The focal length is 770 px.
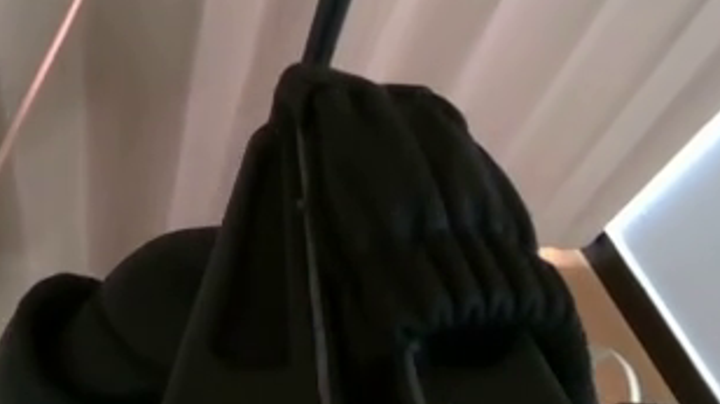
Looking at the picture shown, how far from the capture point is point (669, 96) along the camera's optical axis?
4.538 feet

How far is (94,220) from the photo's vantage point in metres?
1.038

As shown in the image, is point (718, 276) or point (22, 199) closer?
point (22, 199)

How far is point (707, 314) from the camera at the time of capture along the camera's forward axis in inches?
61.01

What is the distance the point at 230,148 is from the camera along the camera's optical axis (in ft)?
3.440

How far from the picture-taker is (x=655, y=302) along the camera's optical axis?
1.665 metres

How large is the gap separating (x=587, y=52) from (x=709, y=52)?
279 mm

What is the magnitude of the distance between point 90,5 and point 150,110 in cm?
15.6

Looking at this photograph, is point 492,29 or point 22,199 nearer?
point 22,199

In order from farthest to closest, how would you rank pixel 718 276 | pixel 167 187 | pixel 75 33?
pixel 718 276
pixel 167 187
pixel 75 33

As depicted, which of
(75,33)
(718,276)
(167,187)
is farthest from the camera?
(718,276)

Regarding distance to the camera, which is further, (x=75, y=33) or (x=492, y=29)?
(x=492, y=29)

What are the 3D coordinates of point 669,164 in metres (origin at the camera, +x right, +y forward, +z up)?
(0.609, 1.602, 0.078)

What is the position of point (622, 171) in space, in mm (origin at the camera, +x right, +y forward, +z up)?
(506, 1565, 63)

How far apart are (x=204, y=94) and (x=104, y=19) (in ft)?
0.477

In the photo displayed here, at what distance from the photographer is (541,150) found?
1.358m

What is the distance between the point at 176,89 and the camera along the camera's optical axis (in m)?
0.813

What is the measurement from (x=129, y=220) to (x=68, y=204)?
0.310 feet

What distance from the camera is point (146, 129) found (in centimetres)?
87.8

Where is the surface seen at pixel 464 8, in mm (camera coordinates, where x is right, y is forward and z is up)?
(122, 936, 236)

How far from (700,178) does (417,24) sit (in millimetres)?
852

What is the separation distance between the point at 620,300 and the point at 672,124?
0.451 m

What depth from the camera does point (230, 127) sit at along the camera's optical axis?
3.331ft
